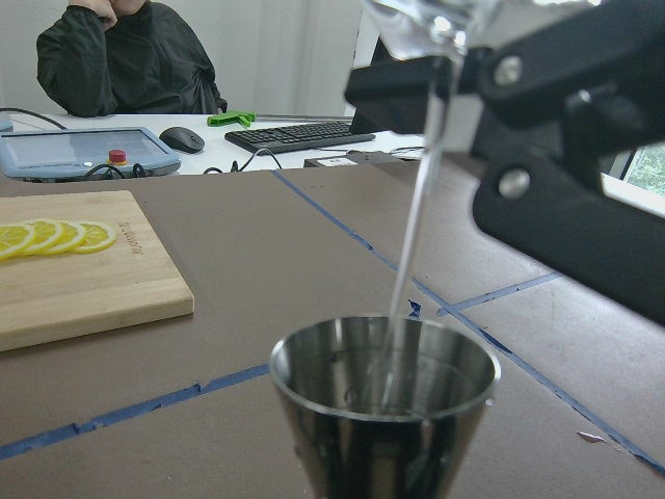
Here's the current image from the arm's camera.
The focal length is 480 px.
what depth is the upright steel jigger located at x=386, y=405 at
16.8 cm
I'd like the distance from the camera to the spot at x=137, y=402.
32.7 cm
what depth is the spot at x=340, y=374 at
17.0 cm
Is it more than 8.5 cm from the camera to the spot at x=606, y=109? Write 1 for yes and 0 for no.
1
